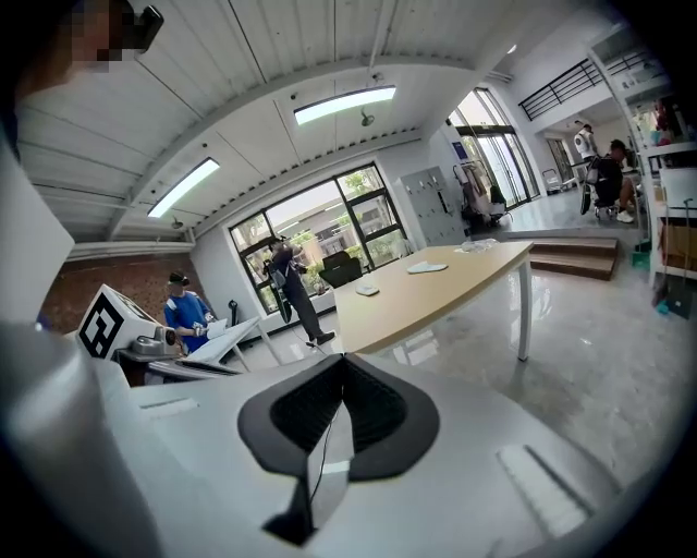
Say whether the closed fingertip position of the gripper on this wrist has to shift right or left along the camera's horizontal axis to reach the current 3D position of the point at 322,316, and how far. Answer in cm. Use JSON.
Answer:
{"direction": "left", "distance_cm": 43.6}

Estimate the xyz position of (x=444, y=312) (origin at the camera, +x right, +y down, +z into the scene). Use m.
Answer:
(0.322, 0.127, 0.484)

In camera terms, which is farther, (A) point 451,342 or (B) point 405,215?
(B) point 405,215

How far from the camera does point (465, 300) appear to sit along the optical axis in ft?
1.610

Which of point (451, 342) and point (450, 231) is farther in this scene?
point (450, 231)

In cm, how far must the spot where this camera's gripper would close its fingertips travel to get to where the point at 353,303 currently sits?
77.6

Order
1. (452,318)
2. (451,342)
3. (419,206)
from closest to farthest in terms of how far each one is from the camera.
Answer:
(451,342) → (452,318) → (419,206)

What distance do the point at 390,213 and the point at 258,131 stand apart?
8.897ft

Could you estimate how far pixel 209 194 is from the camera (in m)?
2.083

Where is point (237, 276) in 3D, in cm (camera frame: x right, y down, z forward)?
(-218.4, 5.7, 295.5)

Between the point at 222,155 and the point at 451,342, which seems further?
the point at 222,155

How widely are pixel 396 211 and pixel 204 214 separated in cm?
385.0

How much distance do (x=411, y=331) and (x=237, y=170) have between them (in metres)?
2.930

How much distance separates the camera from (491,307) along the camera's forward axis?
122.1 centimetres

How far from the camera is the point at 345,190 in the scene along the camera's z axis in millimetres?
3146

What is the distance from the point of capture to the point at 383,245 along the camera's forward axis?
132.00 inches

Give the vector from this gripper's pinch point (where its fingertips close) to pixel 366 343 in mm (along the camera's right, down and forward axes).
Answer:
(67, 159, 364)

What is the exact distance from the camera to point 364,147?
105.18 inches

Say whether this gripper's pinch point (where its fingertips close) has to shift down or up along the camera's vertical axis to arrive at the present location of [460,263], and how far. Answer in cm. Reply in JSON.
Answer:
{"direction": "up", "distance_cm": 10.4}

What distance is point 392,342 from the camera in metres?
0.475

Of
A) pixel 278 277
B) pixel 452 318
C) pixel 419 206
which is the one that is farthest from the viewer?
pixel 419 206

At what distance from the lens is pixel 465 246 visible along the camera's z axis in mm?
862

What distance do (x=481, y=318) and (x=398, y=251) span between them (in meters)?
2.178

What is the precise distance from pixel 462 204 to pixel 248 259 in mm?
4704

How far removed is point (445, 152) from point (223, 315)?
6060mm

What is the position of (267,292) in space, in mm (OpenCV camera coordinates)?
(-1727, 418, 3366)

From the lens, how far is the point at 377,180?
3148mm
